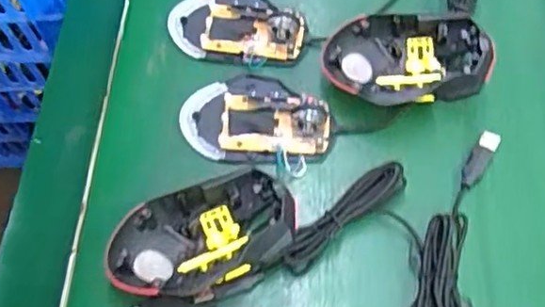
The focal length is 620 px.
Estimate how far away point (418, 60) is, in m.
0.45
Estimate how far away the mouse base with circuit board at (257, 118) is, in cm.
46.1
